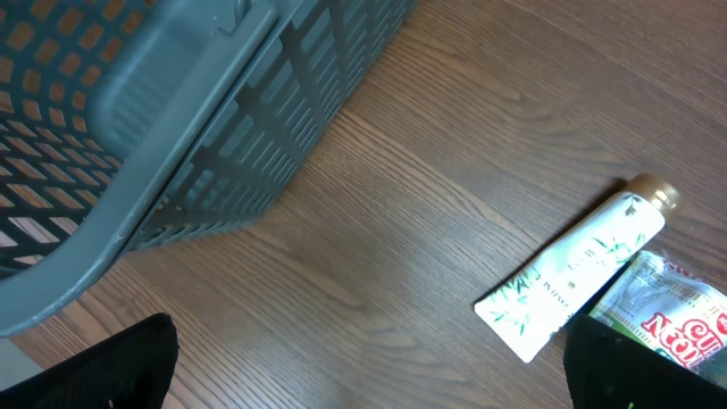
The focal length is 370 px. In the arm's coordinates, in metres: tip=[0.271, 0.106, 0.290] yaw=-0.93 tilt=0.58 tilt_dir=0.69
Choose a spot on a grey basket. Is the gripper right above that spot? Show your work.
Grey basket: at (198, 90)
Going straight down, the gripper lands at: (372, 271)
Error right in the image ≈ -0.063 m
Error up in the image ≈ 0.079 m
Image right, in the arm's axes = (cos(yaw), sin(yaw)) = (cos(-0.93), sin(-0.93)) = (0.598, -0.802)
Image up, in the arm's axes = (-sin(yaw), cos(yaw)) = (0.802, 0.598)
Move = error right × image right + error up × image up = -0.063 × (0.598, -0.802) + 0.079 × (0.802, 0.598) = (0.026, 0.098) m
New position = tip + move = (0.271, 0.106) + (0.026, 0.098) = (0.297, 0.204) m
Distance to move = √(0.026² + 0.098²) = 0.101 m
Lined up (within 0.02 m)? 0.101 ≥ 0.02, so no
